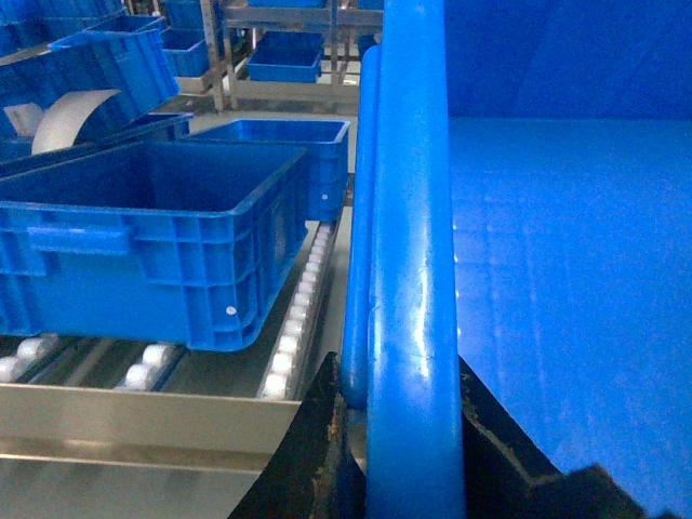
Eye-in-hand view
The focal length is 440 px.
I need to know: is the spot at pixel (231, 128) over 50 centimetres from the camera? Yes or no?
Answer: Yes
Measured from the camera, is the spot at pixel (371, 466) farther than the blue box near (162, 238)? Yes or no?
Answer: No
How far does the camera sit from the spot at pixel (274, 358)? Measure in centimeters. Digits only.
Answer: 51.1
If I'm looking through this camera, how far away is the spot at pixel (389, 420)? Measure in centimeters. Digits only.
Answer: 7.2
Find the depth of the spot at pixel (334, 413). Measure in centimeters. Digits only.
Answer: 7.4
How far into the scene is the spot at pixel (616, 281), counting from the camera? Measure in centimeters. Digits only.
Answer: 24.9
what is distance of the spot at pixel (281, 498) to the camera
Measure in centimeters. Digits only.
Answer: 6.2
